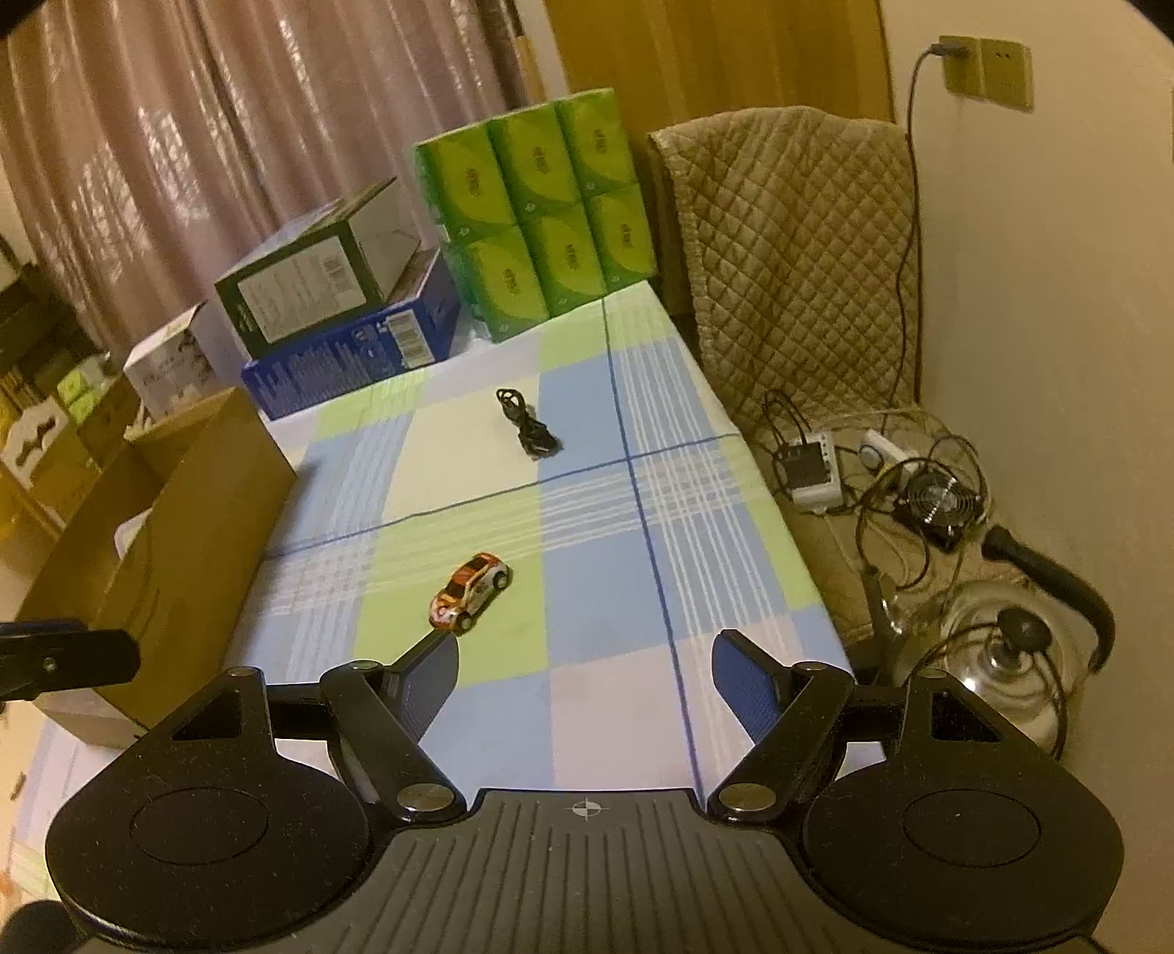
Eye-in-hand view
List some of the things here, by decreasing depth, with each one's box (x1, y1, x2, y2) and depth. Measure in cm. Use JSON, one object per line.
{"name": "black power adapter", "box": [779, 442, 831, 495], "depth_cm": 75.8}
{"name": "white power strip", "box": [858, 429, 915, 489], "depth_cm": 74.8}
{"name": "white power strip", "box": [784, 431, 844, 514], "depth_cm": 73.6}
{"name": "beige quilted chair", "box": [651, 106, 924, 647], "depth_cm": 68.2}
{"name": "green tissue pack", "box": [586, 185, 657, 291], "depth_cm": 62.7}
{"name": "blue box", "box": [241, 250, 461, 420], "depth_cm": 61.5}
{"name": "green tissue pack", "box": [522, 205, 608, 316], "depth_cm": 61.0}
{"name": "white box", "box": [124, 299, 250, 420], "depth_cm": 60.4}
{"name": "green tissue pack", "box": [445, 226, 550, 341], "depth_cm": 59.9}
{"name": "green tissue pack", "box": [554, 88, 637, 199], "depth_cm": 54.4}
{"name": "green tissue pack", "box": [487, 103, 581, 222], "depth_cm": 52.2}
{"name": "green tissue pack", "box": [413, 123, 516, 244], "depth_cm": 51.1}
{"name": "black cable bundle", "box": [496, 388, 561, 457], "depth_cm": 46.3}
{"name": "orange toy car", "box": [429, 552, 511, 633], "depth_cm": 35.2}
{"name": "metal electric kettle", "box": [865, 525, 1115, 757], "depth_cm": 34.5}
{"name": "brown cardboard box", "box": [18, 389, 294, 747], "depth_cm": 34.4}

